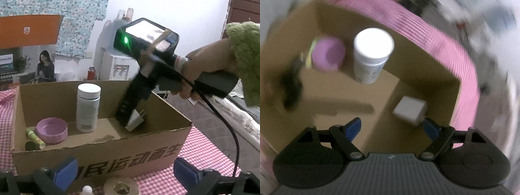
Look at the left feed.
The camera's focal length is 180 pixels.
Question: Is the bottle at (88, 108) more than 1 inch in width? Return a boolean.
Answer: true

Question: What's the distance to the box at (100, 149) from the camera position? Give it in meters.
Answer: roughly 0.238 meters

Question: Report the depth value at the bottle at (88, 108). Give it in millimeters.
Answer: roughly 382 millimeters

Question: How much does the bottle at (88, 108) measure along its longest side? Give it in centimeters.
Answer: roughly 11.7 centimeters

